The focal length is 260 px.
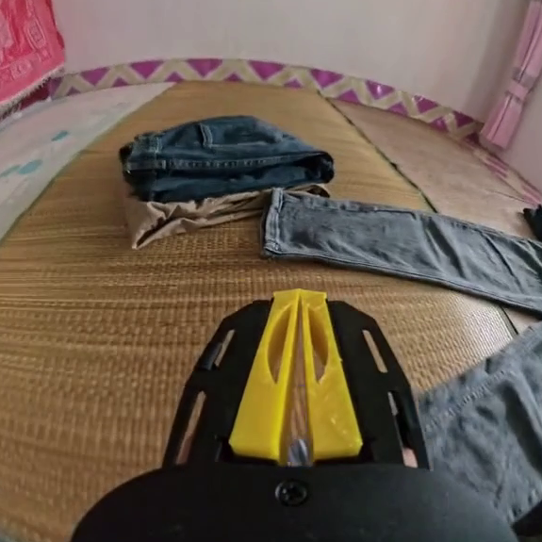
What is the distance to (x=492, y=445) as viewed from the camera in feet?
0.658

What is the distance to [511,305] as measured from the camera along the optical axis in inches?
14.89

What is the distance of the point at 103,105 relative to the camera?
1.079 meters

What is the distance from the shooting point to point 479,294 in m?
0.382

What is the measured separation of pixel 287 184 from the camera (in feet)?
1.527

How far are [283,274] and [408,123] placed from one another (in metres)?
1.675

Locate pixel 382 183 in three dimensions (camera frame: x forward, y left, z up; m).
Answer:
(0.629, -0.283, 0.231)

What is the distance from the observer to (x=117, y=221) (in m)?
0.428

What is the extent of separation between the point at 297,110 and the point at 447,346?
3.678 ft

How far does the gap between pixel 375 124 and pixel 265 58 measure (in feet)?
2.943

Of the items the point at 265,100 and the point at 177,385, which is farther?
the point at 265,100

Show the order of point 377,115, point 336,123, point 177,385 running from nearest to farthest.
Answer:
point 177,385 → point 336,123 → point 377,115

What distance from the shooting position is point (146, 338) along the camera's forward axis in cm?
28.5

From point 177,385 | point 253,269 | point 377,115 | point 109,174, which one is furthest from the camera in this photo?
point 377,115

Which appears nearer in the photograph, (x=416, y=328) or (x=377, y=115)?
(x=416, y=328)

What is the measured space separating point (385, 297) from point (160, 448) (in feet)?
1.109

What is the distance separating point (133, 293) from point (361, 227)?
374mm

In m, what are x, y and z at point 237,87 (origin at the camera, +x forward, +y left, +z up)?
(1.350, 0.222, 1.071)

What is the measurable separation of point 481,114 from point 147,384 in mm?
2724

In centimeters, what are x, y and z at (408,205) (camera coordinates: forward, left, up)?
(56.4, -32.1, 15.9)

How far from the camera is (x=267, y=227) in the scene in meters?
0.403

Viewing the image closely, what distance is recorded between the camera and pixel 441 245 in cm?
45.3

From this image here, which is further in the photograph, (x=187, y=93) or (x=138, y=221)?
(x=187, y=93)
